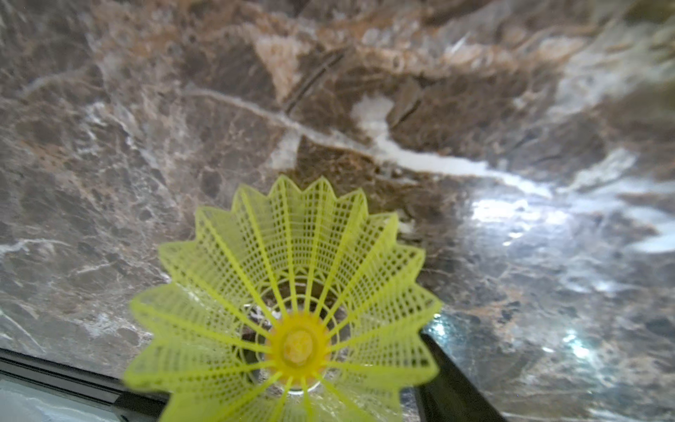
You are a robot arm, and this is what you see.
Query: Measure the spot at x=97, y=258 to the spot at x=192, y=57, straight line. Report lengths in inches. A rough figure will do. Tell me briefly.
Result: 5 inches
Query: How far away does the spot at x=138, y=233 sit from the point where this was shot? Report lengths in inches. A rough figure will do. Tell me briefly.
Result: I'd say 4 inches.
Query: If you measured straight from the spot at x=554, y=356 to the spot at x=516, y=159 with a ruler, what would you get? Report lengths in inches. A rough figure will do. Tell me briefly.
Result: It's about 3 inches.
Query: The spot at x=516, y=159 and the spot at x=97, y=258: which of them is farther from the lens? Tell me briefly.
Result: My answer is the spot at x=97, y=258.
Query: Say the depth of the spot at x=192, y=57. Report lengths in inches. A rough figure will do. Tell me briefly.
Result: I'd say 3 inches.
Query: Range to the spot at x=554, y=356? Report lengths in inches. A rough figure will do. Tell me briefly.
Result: Looks like 4 inches.
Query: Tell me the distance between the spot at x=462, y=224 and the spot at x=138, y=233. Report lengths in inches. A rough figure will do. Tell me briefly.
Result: Straight line: 5 inches.
